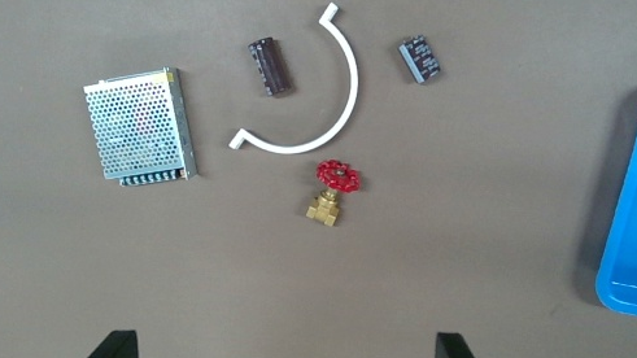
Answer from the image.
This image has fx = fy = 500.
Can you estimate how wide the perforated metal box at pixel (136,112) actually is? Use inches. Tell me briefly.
Just about 4.1 inches.

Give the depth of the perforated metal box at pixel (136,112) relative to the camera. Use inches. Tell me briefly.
Looks like 22.3 inches.

